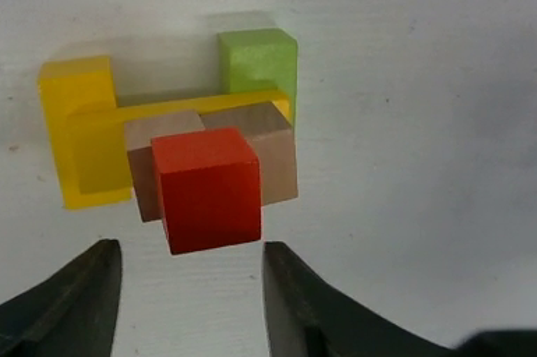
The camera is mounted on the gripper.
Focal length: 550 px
Input: How far are the pincers' tips from the yellow block at (76, 135)?
Output: Around 6.4 centimeters.
Input: Does the hand's line of travel pass the red block at (208, 191) at a distance of 3.5 centimeters or less?
Output: Yes.
Input: Going 4 centimeters along the direction the fingers point: short of the wood block tower still?
Output: No.
Input: How much left-right adjustment before the fingers are lined up with the brown blocks?
Output: Right: 2.7 centimeters.
Input: Does the ray from the fingers go within 4 centimeters of the green block at (260, 62)?
Output: Yes.
Input: The green block at (260, 62): how far in front of the fingers, along the direction the hand points?
Output: Around 8.0 centimeters.
Input: Need depth of the red block at (208, 191) from the camera.
Output: Around 14.3 centimeters.
